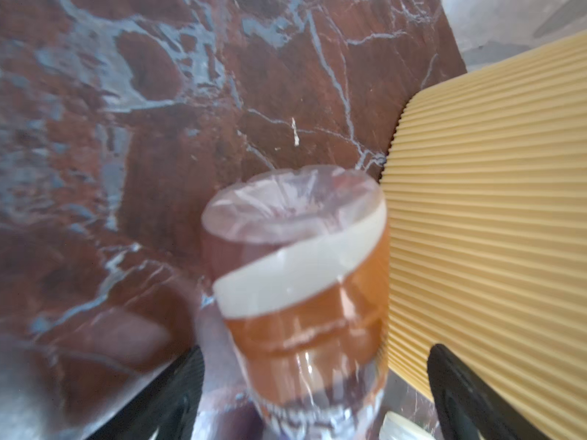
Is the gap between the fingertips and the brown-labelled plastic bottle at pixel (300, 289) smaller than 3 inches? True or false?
True.

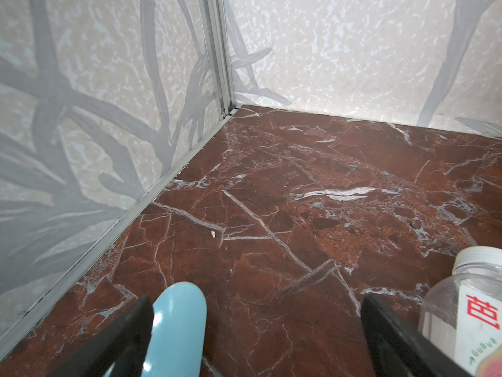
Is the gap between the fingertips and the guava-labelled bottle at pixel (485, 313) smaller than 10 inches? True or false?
True.

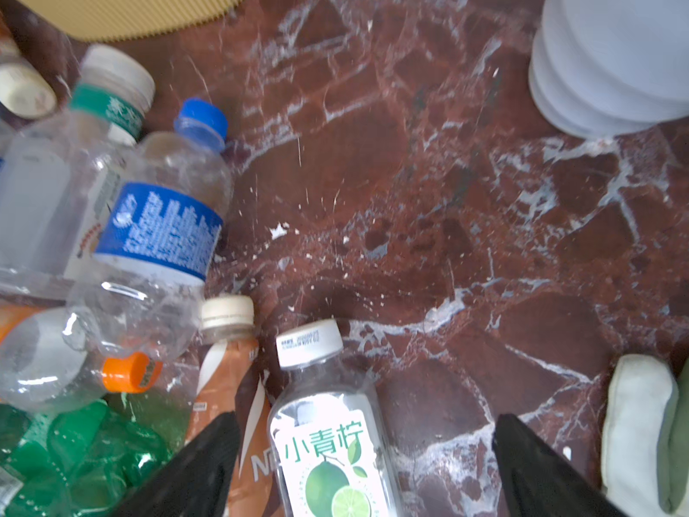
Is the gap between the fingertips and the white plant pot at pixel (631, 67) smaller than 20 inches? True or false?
True.

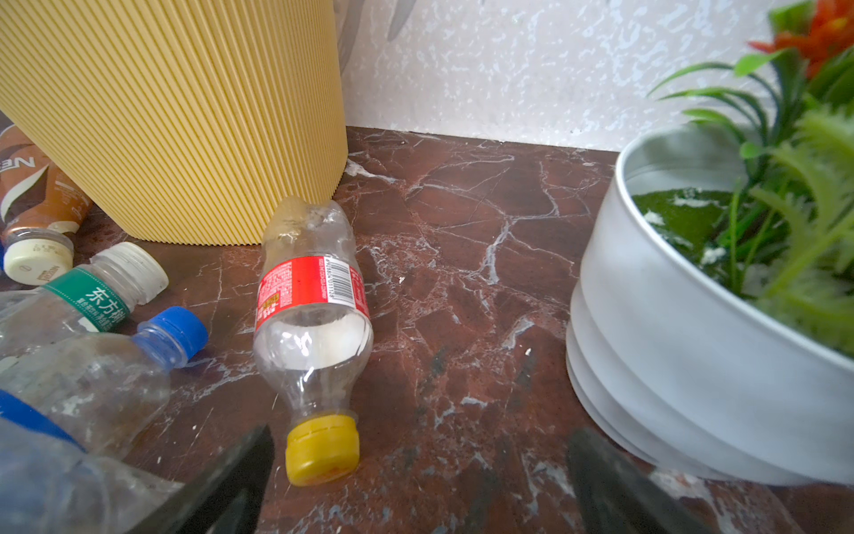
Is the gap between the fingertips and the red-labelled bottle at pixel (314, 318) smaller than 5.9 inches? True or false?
True.

